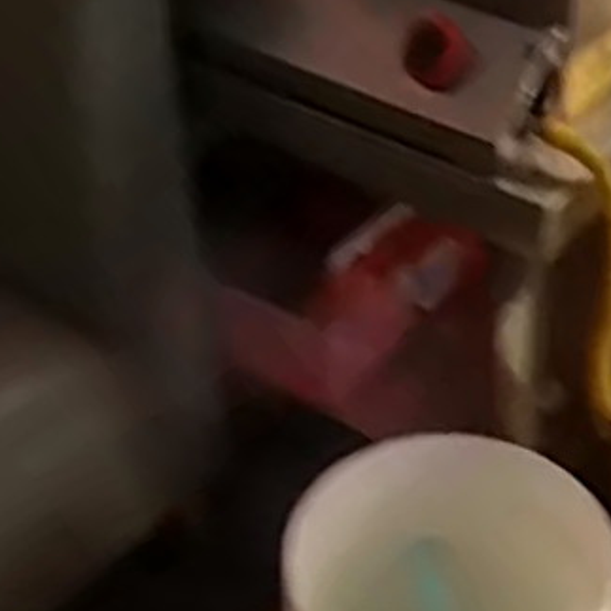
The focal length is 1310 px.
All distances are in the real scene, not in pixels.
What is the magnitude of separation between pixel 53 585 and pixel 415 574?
0.40 meters

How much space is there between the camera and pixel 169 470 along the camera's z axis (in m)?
1.40

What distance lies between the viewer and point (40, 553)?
1429 mm

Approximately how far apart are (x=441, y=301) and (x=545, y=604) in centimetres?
38.9

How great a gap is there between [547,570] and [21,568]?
568 mm

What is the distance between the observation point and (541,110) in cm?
112.8

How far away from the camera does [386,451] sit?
1.24 m

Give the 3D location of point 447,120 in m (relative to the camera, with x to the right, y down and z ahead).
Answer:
(0.125, -0.162, 1.148)

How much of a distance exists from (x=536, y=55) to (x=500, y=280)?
0.52 meters

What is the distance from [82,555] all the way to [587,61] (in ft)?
2.46

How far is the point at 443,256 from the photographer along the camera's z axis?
1.54 m

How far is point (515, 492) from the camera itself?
50.39 inches

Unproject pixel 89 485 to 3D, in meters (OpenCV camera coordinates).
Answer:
(-0.226, 0.190, 1.397)

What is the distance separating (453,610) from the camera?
4.465 feet

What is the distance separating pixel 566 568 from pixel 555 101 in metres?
0.50

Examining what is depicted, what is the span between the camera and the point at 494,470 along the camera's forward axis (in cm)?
126.4

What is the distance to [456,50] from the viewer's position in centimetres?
112.0

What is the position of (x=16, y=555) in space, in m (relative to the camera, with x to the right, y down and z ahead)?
(-0.309, 0.269, 1.429)
